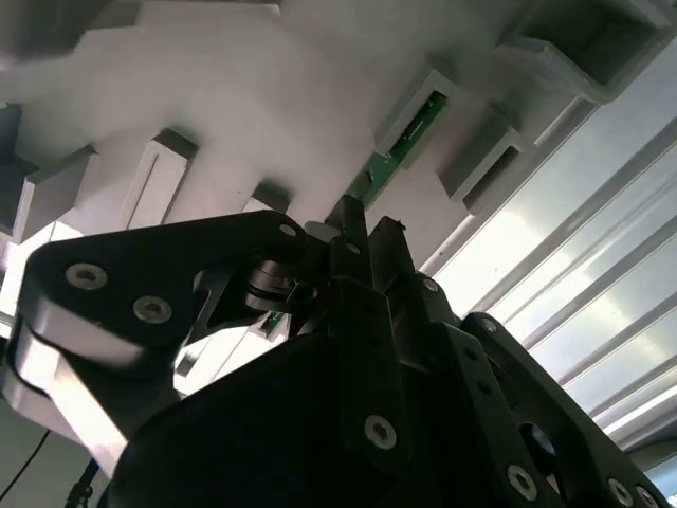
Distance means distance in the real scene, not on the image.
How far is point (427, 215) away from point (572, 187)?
0.225 ft

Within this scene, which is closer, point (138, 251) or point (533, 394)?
point (138, 251)

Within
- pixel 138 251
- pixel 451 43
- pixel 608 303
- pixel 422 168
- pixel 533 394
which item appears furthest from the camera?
pixel 608 303

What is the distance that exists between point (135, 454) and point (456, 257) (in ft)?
0.610

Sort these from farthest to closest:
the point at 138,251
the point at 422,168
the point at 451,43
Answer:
the point at 422,168 → the point at 451,43 → the point at 138,251

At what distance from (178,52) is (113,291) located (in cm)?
12.7

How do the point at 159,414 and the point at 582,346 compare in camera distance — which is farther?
the point at 582,346

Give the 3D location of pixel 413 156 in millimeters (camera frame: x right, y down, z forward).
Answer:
(30, -37, 163)

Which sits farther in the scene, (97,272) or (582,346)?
(582,346)

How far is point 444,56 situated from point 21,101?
0.178 m

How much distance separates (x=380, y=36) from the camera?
0.519 feet

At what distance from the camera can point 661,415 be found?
0.269 m

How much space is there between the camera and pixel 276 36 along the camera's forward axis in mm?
160

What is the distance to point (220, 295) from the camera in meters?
0.101

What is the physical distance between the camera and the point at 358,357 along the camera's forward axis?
79 millimetres

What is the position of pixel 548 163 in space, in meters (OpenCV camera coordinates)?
(0.096, -0.039, 0.188)

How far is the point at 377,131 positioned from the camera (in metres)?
0.176

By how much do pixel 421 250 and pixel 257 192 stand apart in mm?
84

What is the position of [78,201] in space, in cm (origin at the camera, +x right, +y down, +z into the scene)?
(-12.5, -2.4, 20.1)

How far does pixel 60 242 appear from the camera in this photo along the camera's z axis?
0.255 feet

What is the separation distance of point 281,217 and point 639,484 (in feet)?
0.338

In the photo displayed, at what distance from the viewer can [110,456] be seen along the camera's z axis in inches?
2.60

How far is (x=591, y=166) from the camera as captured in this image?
0.615 feet
